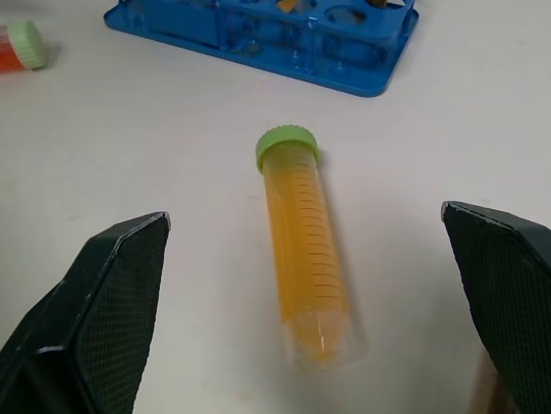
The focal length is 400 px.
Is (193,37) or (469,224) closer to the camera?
(469,224)

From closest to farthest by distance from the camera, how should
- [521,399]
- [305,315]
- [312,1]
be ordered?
[521,399] → [305,315] → [312,1]

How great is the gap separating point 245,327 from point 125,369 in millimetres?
106

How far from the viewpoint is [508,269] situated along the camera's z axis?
0.08 m

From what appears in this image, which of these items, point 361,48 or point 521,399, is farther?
point 361,48

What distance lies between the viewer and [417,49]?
312 millimetres

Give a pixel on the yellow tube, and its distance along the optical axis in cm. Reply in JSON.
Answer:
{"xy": [305, 242], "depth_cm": 17.5}

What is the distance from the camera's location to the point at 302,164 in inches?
7.95

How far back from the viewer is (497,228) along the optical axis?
0.08 metres

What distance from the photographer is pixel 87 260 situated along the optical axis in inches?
2.70

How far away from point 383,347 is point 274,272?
5.7 centimetres

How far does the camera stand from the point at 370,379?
0.16 m

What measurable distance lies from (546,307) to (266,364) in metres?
0.12

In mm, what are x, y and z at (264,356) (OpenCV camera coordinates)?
(-5, 61, 167)

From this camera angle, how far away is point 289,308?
16.1cm

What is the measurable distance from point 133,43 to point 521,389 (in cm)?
33.4

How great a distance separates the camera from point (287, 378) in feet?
0.53

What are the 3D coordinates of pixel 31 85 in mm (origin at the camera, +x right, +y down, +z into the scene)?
(-173, -86, 276)
